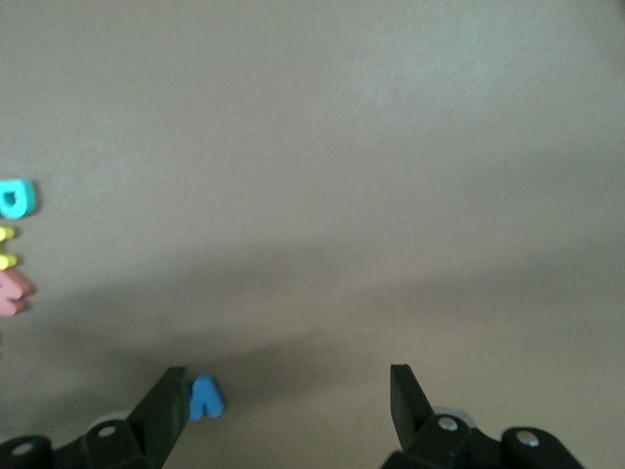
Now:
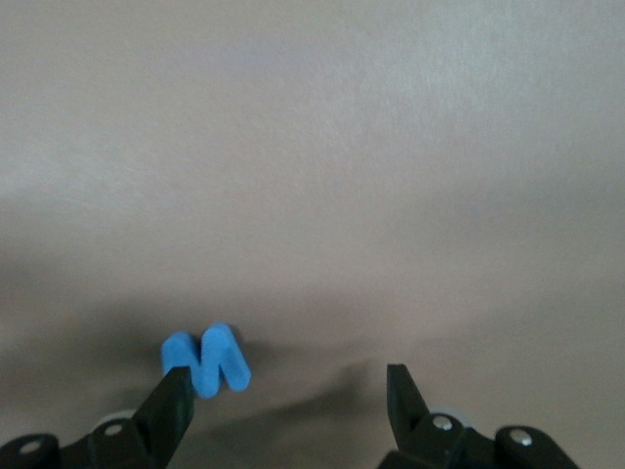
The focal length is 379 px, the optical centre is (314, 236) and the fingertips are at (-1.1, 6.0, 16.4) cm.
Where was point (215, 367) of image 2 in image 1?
[201, 404]
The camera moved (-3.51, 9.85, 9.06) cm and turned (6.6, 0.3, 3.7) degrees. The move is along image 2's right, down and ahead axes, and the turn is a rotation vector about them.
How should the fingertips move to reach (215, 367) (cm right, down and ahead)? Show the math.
Match in image 1: (201, 404)
Lens distortion: small
Corrected for the turn = (201, 404) rotated by (-6.6, -0.3, -3.7) degrees = (205, 467)
Disparity in y = 467 − 367 = 100 px
Pixels from centre = 467 − 236 = 231 px
Depth = (focal length × move down − pixels from centre × move ahead) / disparity = (379 × 9.85 − 231 × 9.06) / 100 = (3733.15 − 2092.86) / 100 = 1640.29 / 100 = 16.4 cm
Right of the camera = (x − centre x) × depth / focal length = (215 − 314) × 16.4 / 379 = -4.3 cm
Down from the camera = (y − centre y) × depth / focal length = (367 − 236) × 16.4 / 379 = 5.7 cm
From the fingertips = (right, down, depth) − fingertips = (-4.3, 5.7, 16.4) − (-1.1, 6.0, 16.4) = (-3.2, -0.3, 0.0) cm
Would closing now pinch that exact spot? maybe
